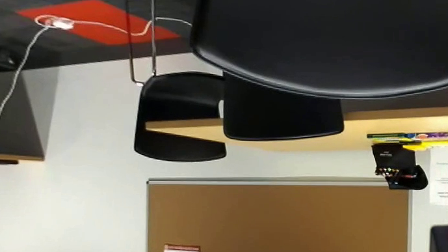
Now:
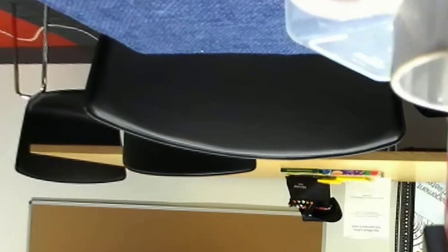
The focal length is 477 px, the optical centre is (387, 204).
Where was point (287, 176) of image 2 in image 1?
[373, 144]
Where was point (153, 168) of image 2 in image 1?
[249, 135]
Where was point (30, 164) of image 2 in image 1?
[146, 143]
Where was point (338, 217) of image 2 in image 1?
[423, 185]
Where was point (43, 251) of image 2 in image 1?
[160, 226]
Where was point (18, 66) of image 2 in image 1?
[133, 60]
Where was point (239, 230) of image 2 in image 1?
[329, 201]
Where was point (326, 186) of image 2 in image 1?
[411, 153]
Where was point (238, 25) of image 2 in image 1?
out of view
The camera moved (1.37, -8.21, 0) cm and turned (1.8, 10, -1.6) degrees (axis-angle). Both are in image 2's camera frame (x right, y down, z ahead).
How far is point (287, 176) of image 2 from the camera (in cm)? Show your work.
In image 1: (373, 144)
Lens distortion: small
Without the rotation = (373, 144) rotated by (-1.8, -10, 1.6) degrees = (290, 157)
Disparity in y = 157 - 176 = -19 px
Pixels from centre = 157 - 204 = -47 px
Depth = (focal length × move down - pixels from centre × move ahead) / disparity = (477 × (-8.21) - (-47) × 0) / (-19) = (-3916.17 - 0) / (-19) = -3916.17 / (-19) = 206.1 cm
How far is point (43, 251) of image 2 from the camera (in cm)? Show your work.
In image 1: (160, 226)
Lens distortion: small
Without the rotation = (160, 226) rotated by (-1.8, -10, 1.6) degrees = (46, 236)
Disparity in y = 236 - 251 = -15 px
Pixels from centre = 236 - 204 = 32 px
Depth = (focal length × move down - pixels from centre × move ahead) / disparity = (477 × (-8.21) - 32 × 0) / (-15) = (-3916.17 - 0) / (-15) = -3916.17 / (-15) = 261.1 cm
